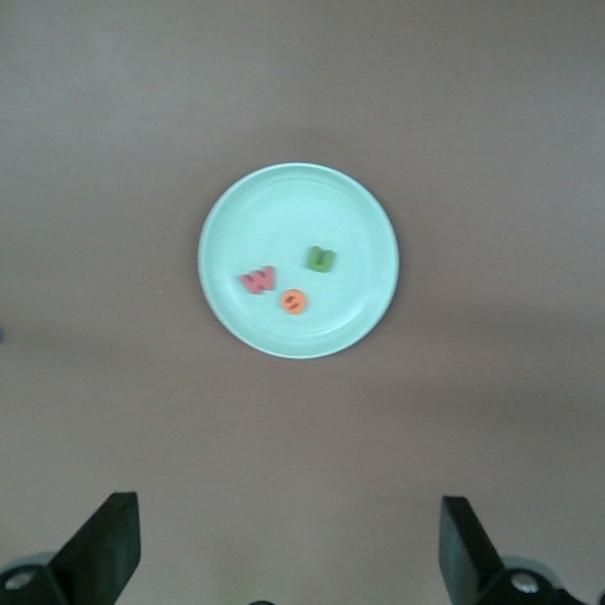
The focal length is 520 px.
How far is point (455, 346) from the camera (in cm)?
56.2
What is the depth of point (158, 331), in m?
0.566
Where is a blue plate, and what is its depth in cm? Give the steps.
Location: (281, 211)
Edge pixels: (198, 260), (397, 260)
Size in pixels = 397 − 198 = 199 px
True size ≈ 20.0 cm
Depth = focal length × true size ÷ size in pixels = 520 × 20.0 ÷ 199 = 52.3 cm
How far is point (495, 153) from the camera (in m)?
0.508
